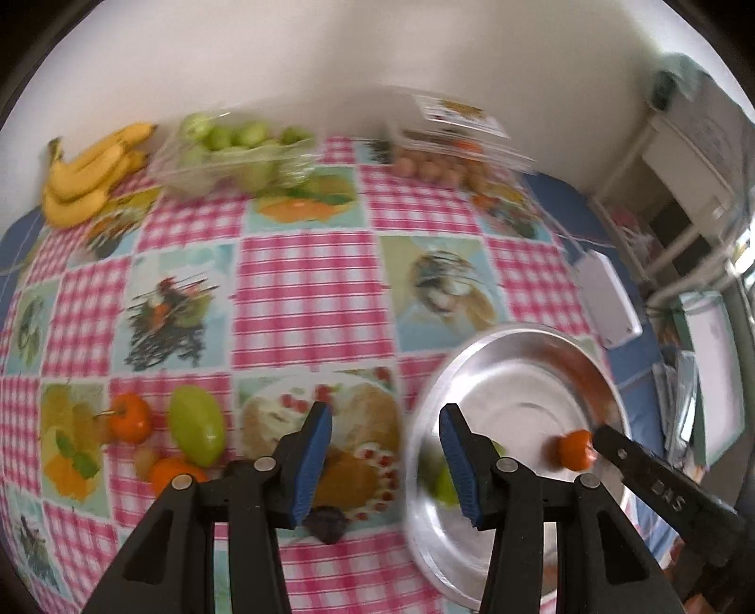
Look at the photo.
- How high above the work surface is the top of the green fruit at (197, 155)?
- 54 millimeters
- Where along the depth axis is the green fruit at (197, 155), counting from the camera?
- 201 millimeters
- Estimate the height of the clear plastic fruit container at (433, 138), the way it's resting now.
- 85 millimeters
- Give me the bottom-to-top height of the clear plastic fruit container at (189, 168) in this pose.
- 55 millimeters
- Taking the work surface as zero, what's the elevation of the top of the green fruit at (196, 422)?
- 32 millimeters
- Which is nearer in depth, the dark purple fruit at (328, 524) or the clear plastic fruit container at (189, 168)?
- The dark purple fruit
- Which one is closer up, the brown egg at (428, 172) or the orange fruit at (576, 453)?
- The orange fruit
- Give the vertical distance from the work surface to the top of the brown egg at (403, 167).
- 18 millimeters
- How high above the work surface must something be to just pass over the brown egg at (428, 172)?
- 17 millimeters
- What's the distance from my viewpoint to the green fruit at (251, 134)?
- 254 millimeters
